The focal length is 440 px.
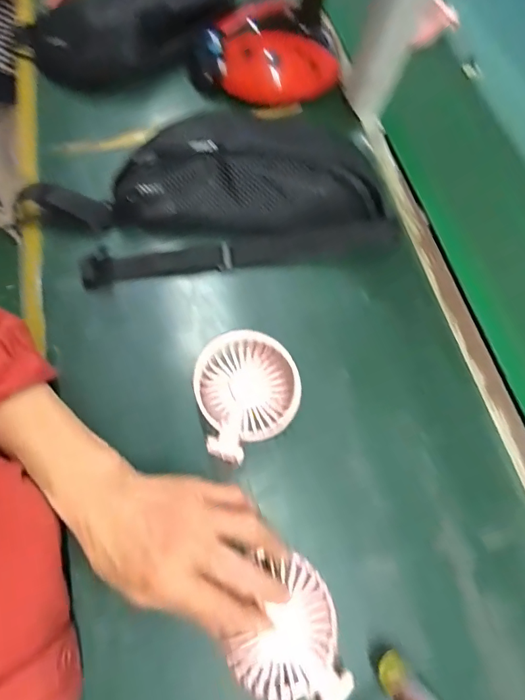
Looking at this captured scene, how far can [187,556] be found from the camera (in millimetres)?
306

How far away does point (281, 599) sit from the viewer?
33.5 centimetres

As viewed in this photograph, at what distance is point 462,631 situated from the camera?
0.376 m

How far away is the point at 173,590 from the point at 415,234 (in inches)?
15.90

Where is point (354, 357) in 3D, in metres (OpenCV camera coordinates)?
(0.087, 0.002, 0.443)

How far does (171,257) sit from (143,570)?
278 mm

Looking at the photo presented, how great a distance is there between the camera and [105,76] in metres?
0.500

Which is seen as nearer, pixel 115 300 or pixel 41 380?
pixel 41 380

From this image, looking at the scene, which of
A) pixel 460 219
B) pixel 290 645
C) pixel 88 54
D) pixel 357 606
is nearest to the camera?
pixel 290 645

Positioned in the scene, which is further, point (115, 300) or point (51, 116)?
point (51, 116)

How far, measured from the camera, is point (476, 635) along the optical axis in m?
0.377

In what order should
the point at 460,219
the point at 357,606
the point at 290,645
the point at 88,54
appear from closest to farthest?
the point at 290,645
the point at 357,606
the point at 88,54
the point at 460,219

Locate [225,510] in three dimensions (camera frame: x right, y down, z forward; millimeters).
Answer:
(-29, 111, 330)

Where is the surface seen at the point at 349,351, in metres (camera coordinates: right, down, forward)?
(0.083, -0.003, 0.444)

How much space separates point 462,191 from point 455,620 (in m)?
0.547

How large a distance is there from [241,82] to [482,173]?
1.251 ft

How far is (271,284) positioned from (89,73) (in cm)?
36.4

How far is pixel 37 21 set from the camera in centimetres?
48.8

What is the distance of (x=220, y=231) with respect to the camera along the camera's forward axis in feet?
1.452

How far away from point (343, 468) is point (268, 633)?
0.446 feet

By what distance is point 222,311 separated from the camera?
17.45 inches

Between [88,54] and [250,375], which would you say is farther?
[88,54]

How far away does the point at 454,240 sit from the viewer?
70.9 centimetres
